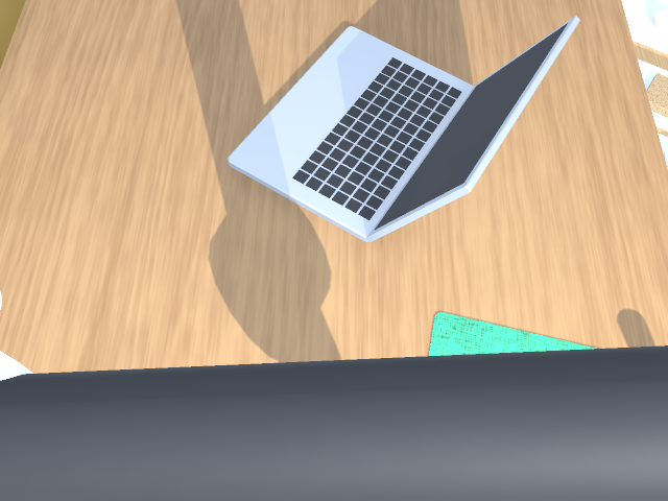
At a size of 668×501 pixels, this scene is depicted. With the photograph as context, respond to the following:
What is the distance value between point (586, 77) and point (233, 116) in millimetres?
521

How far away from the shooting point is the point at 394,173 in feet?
3.072

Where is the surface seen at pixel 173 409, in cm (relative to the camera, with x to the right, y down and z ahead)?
(-6.5, 6.4, 29.8)

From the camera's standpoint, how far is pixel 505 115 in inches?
31.29

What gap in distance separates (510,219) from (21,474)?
2.404ft

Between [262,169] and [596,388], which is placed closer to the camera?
[596,388]

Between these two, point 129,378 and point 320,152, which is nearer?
point 129,378

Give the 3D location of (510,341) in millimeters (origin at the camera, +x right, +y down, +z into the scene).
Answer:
(201, 104, 839)

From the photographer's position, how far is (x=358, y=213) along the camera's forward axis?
2.951 ft

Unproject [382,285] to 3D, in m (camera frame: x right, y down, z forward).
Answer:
(0.057, 0.041, 0.863)

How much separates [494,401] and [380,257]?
1.999 ft

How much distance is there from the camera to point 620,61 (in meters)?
1.112

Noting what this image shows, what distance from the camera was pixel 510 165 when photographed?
0.981m

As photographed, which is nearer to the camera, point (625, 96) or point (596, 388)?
point (596, 388)

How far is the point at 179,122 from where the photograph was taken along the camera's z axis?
962 mm

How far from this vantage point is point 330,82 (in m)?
1.010

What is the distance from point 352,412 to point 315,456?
2.2 centimetres

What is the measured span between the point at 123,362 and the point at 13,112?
385mm

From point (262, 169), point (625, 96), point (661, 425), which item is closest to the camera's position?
point (661, 425)

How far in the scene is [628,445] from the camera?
10.37 inches

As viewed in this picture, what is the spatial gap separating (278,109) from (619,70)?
0.521 metres

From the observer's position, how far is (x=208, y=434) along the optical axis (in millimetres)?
291

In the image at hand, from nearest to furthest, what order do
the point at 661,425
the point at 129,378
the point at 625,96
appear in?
1. the point at 661,425
2. the point at 129,378
3. the point at 625,96
